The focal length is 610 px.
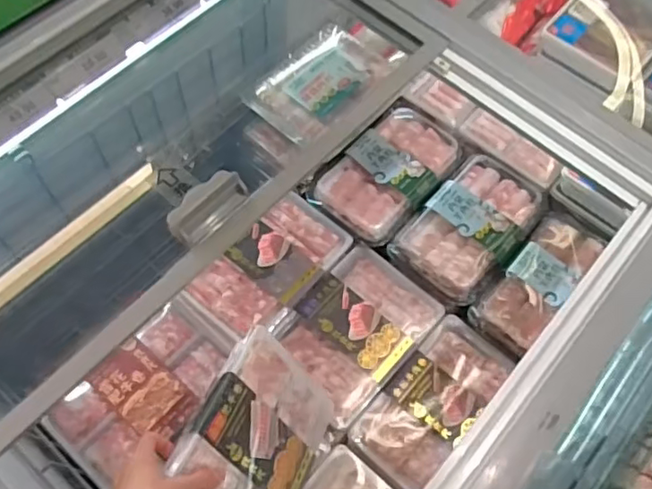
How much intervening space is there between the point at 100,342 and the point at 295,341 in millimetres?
374

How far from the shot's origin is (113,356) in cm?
88.3

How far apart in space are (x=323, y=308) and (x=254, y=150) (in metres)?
0.310

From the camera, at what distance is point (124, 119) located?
2.736ft

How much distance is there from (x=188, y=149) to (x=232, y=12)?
22.7 cm

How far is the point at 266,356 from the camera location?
2.405ft

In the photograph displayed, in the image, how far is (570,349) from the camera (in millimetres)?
553

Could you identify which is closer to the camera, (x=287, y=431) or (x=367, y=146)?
(x=287, y=431)

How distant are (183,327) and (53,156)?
31.4 centimetres

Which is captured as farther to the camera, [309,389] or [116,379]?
[116,379]

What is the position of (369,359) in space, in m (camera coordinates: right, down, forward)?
(0.060, 0.160, 0.840)

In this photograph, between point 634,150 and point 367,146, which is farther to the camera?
point 367,146

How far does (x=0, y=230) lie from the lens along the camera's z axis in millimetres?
786

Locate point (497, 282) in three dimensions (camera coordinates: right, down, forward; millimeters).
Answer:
(254, 56, 896)

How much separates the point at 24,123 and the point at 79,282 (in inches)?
12.31

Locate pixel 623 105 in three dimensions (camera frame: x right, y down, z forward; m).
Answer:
(0.511, -0.239, 1.040)

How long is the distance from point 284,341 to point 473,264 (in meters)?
0.300

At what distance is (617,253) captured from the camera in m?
0.613

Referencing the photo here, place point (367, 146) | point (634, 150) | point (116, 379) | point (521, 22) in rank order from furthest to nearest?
point (521, 22), point (367, 146), point (116, 379), point (634, 150)

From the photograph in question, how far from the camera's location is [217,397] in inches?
26.61

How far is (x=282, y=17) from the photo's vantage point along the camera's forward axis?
3.147 feet

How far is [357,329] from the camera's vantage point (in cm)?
85.7

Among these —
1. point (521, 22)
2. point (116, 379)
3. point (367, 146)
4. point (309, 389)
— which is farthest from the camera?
point (521, 22)
